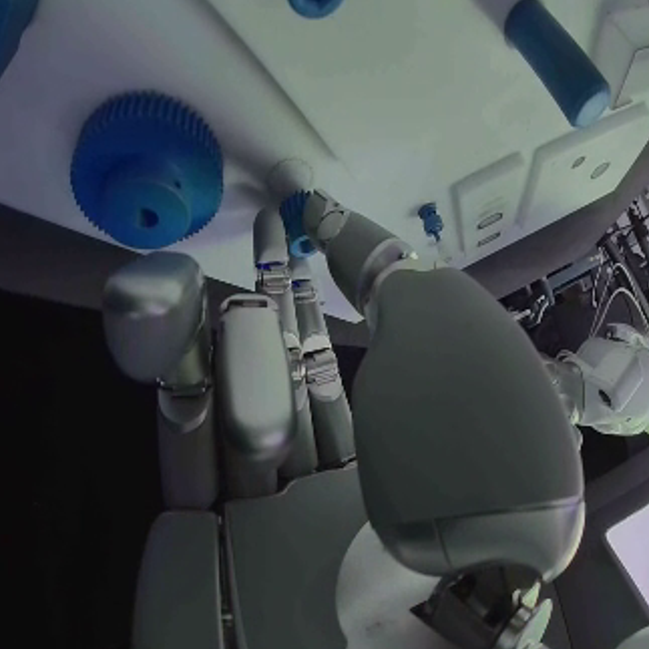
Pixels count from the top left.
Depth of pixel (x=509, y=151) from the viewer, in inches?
Approx. 5 inches.

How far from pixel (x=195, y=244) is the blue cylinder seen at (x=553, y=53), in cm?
Approx. 18 centimetres.

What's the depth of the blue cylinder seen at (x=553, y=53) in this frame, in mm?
Approx. 46 millimetres.

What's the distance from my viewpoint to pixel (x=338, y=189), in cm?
Approx. 14 centimetres.

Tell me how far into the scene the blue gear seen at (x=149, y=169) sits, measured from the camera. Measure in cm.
Approx. 8 centimetres.

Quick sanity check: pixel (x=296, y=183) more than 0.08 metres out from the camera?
Yes.

